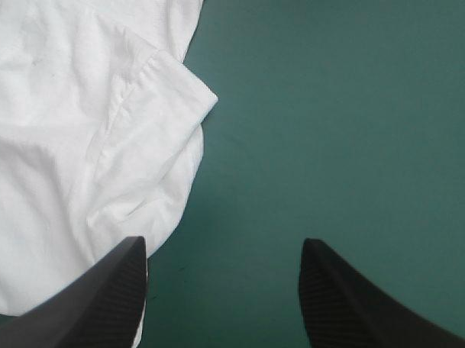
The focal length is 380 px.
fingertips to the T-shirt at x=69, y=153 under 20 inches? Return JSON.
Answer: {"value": true}
